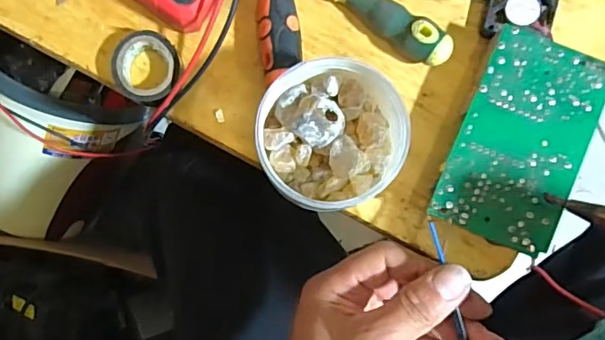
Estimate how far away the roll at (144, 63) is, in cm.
34.4
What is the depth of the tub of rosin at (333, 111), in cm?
30.3
